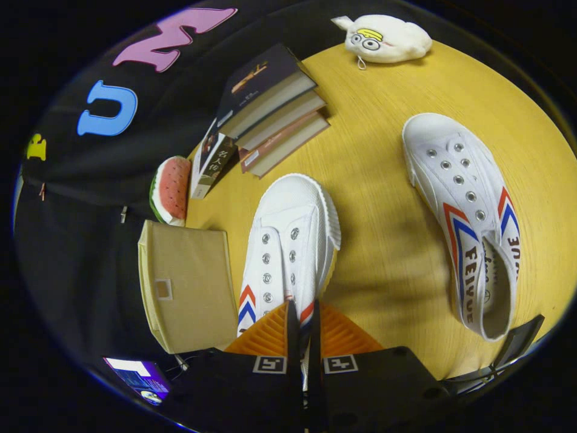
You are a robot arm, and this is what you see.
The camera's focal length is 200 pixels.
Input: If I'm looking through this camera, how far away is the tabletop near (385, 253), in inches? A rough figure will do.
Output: Approximately 8 inches.
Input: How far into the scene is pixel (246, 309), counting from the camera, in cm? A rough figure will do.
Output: Estimated at 16 centimeters.
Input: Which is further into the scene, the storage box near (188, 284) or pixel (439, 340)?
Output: The storage box near (188, 284) is deeper.
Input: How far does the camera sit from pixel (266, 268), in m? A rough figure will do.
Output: That's 0.16 meters.
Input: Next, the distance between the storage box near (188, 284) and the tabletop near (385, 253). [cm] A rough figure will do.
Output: It's about 32 centimeters.
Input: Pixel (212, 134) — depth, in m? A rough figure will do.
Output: The depth is 0.44 meters.
